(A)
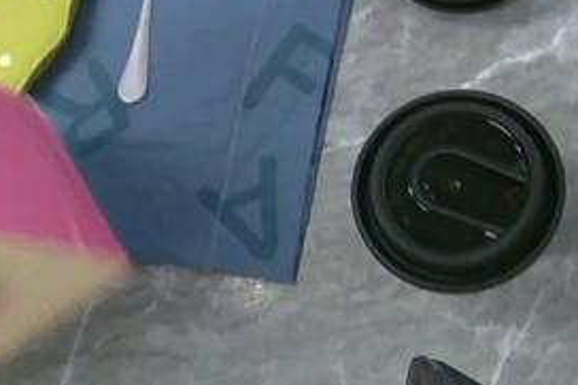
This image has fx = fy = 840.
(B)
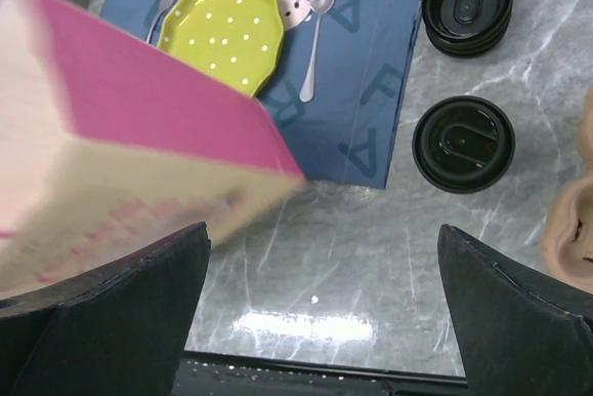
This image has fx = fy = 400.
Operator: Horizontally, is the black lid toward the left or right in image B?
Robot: right
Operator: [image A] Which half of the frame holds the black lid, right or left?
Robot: right
